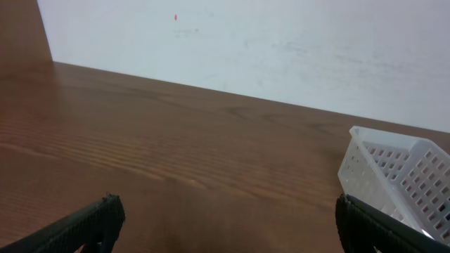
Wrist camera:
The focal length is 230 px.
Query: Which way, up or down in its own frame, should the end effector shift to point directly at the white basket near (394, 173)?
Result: down
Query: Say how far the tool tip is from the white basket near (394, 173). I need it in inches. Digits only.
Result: 15.6
